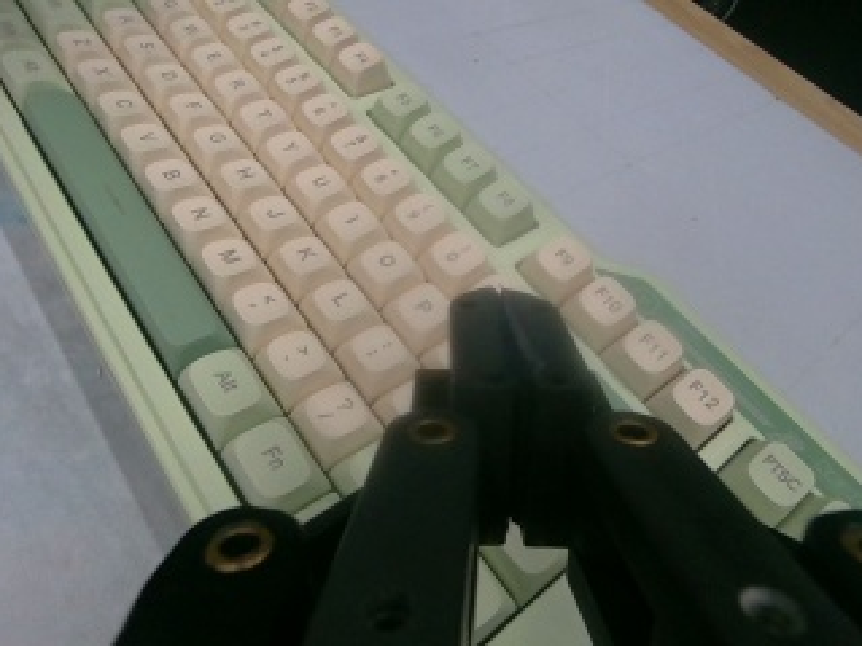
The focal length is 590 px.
**After a horizontal flip (left swapped with right), which half of the image would the green space bar at column 184, row 329 be in, right or left?**
Right.

**Cropping in from just one edge, from which edge, bottom or top, would the Ctrl key at column 278, row 477 survive longer than the green space bar at column 184, row 329?**
Top.

